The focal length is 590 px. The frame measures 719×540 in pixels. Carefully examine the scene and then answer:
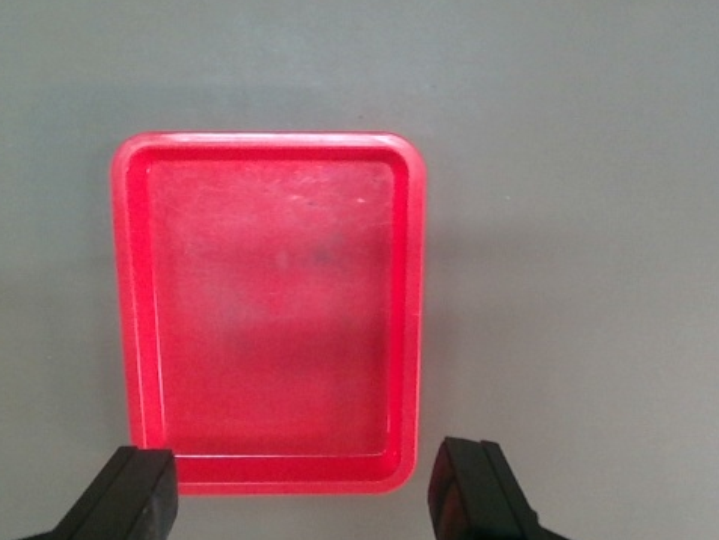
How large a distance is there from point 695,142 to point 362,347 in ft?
1.16

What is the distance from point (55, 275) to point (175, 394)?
157 mm

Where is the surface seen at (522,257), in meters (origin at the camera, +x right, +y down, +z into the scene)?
(0.150, -0.012, 0.543)

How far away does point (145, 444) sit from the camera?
53.7cm

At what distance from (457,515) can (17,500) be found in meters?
0.56

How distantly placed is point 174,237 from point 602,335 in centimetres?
41.3

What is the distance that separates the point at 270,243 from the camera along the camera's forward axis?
53.0cm

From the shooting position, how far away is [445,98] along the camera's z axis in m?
0.51

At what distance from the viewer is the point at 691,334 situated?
56.6 cm

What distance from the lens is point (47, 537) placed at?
0.526 ft

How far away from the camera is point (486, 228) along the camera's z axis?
536mm

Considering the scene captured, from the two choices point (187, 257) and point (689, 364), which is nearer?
point (187, 257)

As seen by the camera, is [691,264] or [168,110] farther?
[691,264]

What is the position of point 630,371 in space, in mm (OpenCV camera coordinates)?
(264, 99, 571)

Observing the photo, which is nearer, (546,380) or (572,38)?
(572,38)

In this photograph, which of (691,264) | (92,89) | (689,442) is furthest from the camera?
(689,442)

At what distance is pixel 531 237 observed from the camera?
1.770 ft

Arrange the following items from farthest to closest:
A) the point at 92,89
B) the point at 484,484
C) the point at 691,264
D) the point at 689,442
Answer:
the point at 689,442 > the point at 691,264 > the point at 92,89 > the point at 484,484

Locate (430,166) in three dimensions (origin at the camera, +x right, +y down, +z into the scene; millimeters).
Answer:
(63, -92, 523)

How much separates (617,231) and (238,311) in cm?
35.8

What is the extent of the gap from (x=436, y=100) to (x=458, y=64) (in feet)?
0.12

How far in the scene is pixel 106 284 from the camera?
53.2cm

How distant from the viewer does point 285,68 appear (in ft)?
1.64
